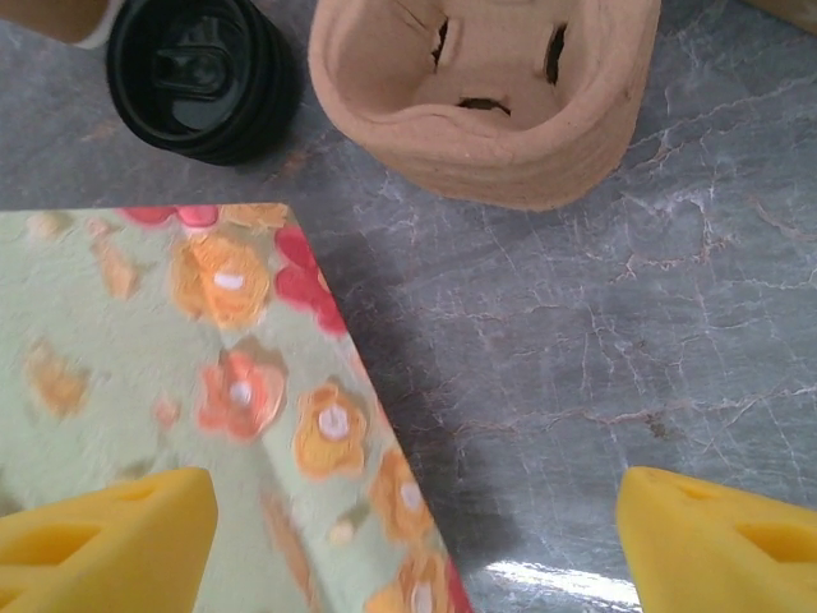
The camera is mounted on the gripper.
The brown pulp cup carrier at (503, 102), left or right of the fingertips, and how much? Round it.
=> 3 centimetres to the right
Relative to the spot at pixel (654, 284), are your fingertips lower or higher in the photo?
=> lower
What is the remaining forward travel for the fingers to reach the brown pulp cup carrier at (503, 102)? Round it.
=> 13 centimetres
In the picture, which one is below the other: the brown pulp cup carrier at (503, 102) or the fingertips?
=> the fingertips
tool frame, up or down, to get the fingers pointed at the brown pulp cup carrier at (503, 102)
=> up
